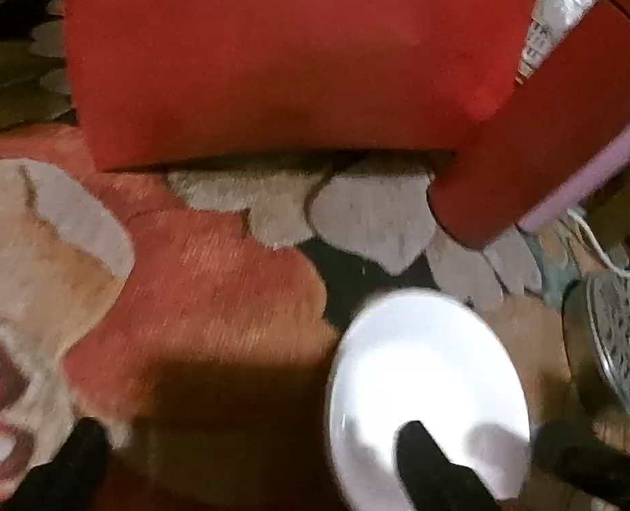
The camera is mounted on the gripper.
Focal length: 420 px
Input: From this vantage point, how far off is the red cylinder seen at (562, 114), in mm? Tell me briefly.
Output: The estimated depth of the red cylinder seen at (562, 114) from the camera is 196 millimetres.
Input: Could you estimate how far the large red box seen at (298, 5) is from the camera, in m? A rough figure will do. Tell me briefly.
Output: In camera coordinates, the large red box seen at (298, 5) has a depth of 0.14 metres.
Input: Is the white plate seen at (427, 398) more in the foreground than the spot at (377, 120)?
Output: yes
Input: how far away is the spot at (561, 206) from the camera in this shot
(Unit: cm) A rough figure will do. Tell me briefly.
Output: The camera sees the spot at (561, 206) at a depth of 31 centimetres.
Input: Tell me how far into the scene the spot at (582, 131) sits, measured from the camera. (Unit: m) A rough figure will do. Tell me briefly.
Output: Looking through the camera, the spot at (582, 131) is about 0.20 metres away.
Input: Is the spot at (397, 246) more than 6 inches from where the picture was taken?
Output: yes
